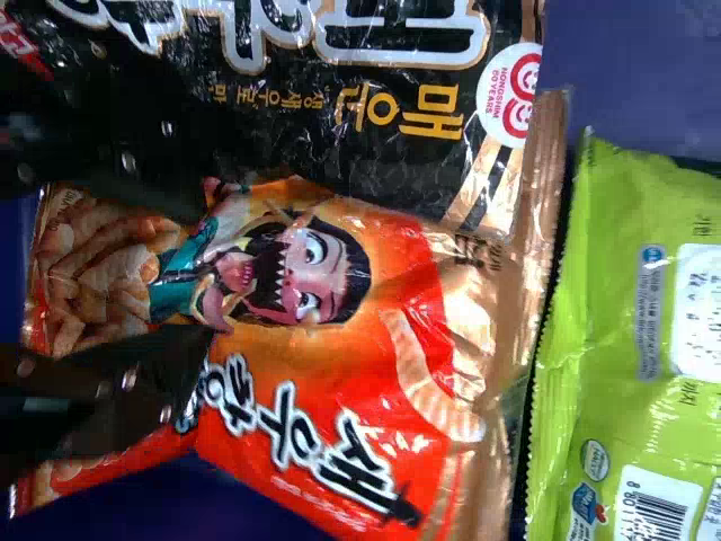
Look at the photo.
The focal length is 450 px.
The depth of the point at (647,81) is 0.181 metres.
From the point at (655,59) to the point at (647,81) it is 0.009 metres.
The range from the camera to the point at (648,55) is 0.181 metres.
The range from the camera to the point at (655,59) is 0.180 metres.
